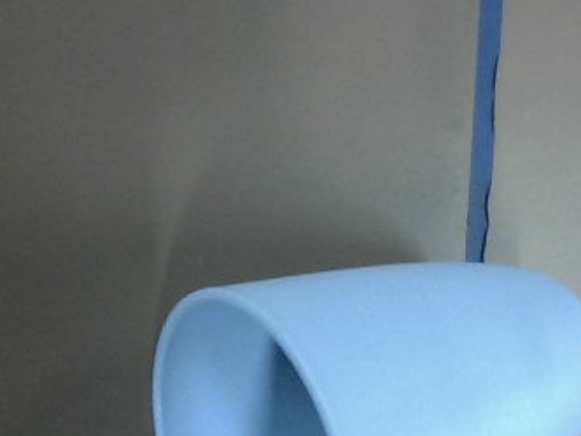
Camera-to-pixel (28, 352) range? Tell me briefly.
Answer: Roughly 0.195 metres.
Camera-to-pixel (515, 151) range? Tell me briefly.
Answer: Roughly 0.267 metres.
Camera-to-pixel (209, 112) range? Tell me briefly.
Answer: Roughly 0.209 metres.
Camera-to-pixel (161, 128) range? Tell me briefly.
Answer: Roughly 0.204 metres.
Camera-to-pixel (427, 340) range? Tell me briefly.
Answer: Roughly 0.174 metres.
